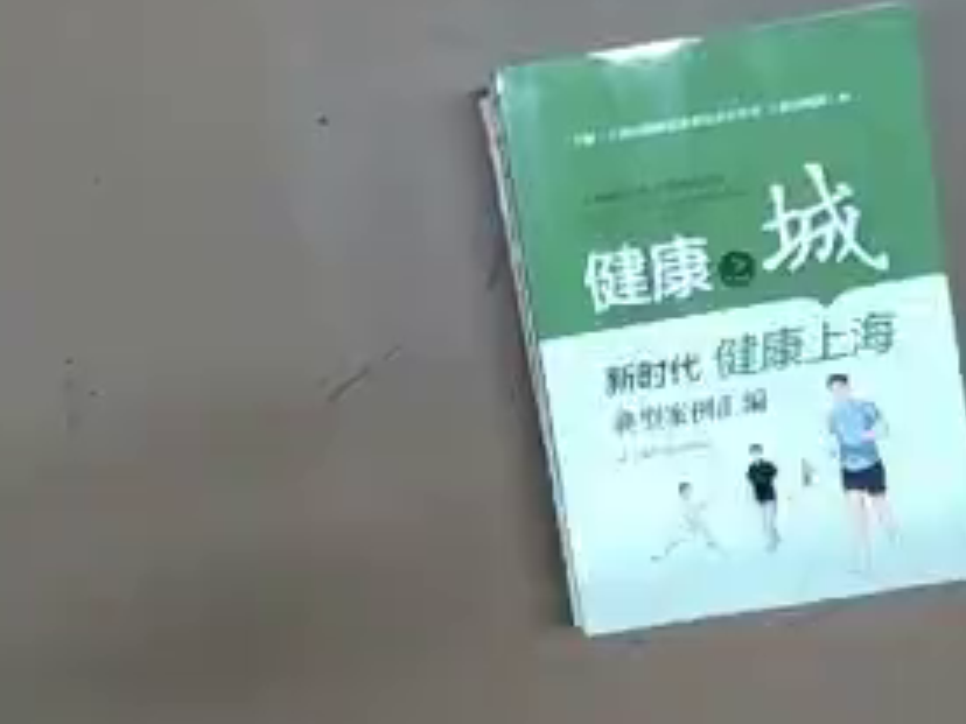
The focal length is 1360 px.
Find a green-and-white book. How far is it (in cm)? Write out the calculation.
Location: (743, 323)
Edges: (694, 37), (784, 607)
Apparent span = √((784 − 694)² + (607 − 37)²) = 577 px
True span ≈ 24.0 cm
Depth = focal length × true span ÷ apparent span = 1360 × 24.0 ÷ 577 = 56.6 cm
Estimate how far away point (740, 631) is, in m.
0.61
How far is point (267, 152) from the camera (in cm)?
59.9
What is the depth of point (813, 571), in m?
0.57
